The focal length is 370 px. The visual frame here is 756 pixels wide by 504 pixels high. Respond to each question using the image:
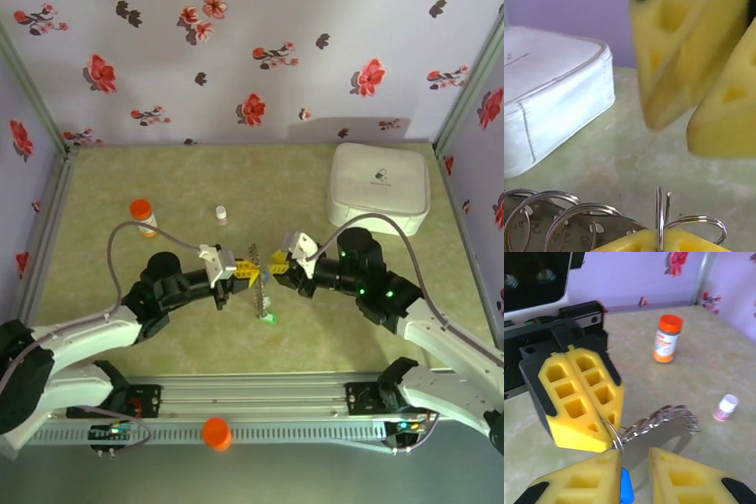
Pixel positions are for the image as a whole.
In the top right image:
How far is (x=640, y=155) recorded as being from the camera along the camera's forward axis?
47.7 centimetres

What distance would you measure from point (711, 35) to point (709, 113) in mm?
33

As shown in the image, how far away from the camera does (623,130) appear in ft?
1.732

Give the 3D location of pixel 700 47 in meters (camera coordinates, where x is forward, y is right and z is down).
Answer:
(0.109, 0.021, -0.024)

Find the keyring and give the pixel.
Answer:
(661, 214)

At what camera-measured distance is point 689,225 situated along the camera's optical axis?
37.3 centimetres

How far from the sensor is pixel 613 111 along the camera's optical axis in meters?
0.576

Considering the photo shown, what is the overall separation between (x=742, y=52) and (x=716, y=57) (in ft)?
0.094

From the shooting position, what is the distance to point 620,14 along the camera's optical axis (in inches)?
28.58

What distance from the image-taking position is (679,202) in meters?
0.403

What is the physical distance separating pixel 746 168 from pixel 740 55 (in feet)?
1.239

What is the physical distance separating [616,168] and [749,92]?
37.7 centimetres

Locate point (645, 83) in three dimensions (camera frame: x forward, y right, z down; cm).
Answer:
(10.1, 0.4, -1.2)

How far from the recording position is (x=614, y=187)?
42.9 cm

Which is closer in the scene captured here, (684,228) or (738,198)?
(684,228)

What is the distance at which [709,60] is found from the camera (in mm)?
117

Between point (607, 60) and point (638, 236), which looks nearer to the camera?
point (638, 236)
